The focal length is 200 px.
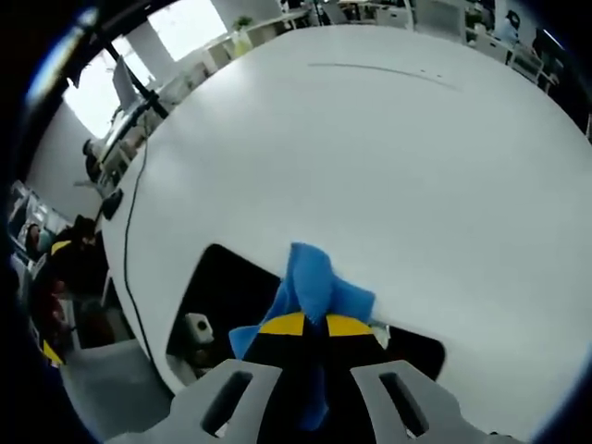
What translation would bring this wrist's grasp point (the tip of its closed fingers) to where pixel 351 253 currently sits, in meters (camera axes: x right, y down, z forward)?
(0.022, -0.035, 0.016)

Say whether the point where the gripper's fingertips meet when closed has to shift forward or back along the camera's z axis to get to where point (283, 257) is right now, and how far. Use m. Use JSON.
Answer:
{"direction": "forward", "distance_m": 0.028}

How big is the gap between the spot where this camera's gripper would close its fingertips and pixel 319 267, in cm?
3.1

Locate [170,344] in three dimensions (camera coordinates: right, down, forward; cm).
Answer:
(-14.7, 12.7, 14.4)

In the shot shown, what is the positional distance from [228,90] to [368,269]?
1.562ft

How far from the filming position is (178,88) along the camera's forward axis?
2.619 metres

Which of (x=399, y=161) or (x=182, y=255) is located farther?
(x=182, y=255)

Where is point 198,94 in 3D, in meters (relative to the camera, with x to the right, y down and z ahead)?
(-0.333, -0.407, 0.429)

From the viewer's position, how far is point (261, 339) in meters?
0.076

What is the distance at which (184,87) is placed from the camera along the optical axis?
112.67 inches

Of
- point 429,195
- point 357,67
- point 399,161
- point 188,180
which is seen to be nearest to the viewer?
point 429,195

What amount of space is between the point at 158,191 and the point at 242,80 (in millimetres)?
332

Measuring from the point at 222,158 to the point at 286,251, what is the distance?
0.164m

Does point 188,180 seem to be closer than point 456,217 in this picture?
No

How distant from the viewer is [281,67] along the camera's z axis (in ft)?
1.106

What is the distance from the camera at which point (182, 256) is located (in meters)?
0.186

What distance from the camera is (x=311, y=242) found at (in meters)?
0.155

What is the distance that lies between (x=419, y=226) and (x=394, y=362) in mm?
112

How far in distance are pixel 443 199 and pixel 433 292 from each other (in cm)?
8.1

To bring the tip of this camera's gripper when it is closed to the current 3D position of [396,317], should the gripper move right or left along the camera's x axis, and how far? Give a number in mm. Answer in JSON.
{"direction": "right", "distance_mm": 52}

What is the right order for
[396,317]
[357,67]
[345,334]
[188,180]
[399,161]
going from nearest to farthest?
[345,334]
[396,317]
[399,161]
[188,180]
[357,67]

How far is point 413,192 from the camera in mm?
149

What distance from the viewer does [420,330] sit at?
10.7 cm

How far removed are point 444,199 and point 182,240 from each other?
0.274 m

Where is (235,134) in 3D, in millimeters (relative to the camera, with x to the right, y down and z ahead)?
(-104, -135, 249)

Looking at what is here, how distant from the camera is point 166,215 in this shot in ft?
0.735

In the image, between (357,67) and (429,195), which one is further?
(357,67)
